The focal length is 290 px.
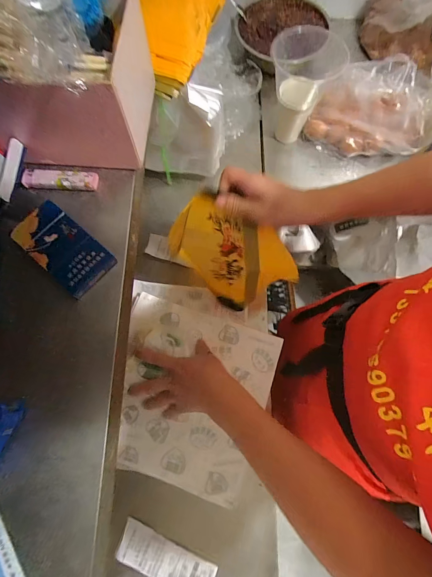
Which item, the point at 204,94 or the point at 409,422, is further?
the point at 204,94

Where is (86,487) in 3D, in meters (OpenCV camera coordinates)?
(-0.113, 0.172, 0.253)

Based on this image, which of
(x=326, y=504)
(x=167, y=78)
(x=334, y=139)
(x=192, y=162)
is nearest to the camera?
(x=326, y=504)

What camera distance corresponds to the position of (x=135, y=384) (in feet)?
1.545

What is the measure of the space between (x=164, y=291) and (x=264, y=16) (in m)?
0.742

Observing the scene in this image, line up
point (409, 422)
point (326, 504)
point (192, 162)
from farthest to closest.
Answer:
point (192, 162), point (326, 504), point (409, 422)

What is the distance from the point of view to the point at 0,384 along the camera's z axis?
11.33 inches

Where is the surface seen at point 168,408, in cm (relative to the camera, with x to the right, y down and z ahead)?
(-7.5, 19.0, 46.0)

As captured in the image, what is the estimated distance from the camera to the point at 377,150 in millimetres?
677

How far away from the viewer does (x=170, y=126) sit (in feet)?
1.702

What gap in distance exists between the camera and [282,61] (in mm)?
675

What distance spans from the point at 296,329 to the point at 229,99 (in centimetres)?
51.0

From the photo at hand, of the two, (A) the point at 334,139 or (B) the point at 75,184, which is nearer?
(B) the point at 75,184

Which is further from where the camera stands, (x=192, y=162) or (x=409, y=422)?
(x=192, y=162)

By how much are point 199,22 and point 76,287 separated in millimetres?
370

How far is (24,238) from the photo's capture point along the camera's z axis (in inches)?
11.57

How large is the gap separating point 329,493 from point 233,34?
897mm

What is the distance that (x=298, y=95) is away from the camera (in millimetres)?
603

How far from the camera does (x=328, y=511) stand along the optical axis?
0.287m

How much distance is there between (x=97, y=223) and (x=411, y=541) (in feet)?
1.417

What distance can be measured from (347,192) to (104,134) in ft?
0.927

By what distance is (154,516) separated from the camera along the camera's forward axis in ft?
1.597

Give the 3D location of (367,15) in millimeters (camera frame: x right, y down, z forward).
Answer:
(413, -743, 794)
